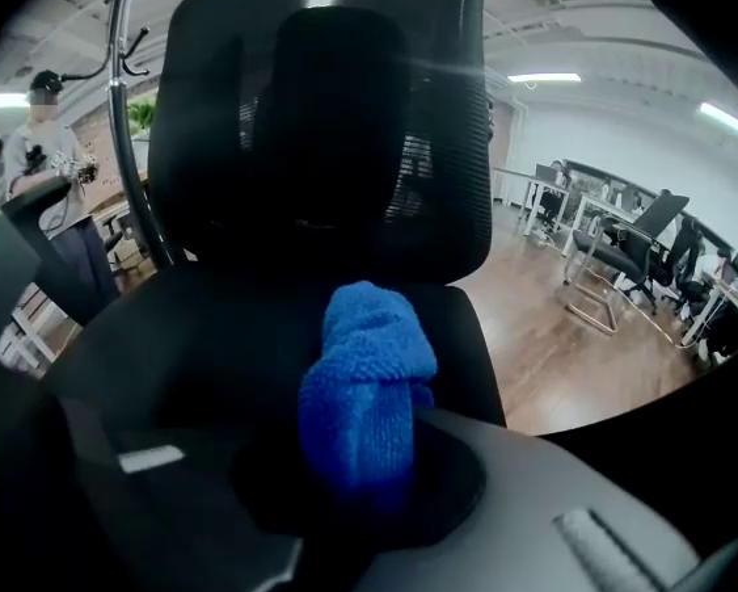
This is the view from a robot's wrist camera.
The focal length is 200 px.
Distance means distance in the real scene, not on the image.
The distance separating point [388, 439] and point [518, 415] is roughly 79.6 centimetres.
From where the picture was taken, point [388, 439] is about 6.6 centimetres away.
Relative to the camera, point [526, 330] sits at a depth of 85.6 centimetres.
The real-world distance between point [526, 330] and point [486, 302] is approximately 25.9 centimetres.
The depth of point [486, 302] is 102.9 centimetres.
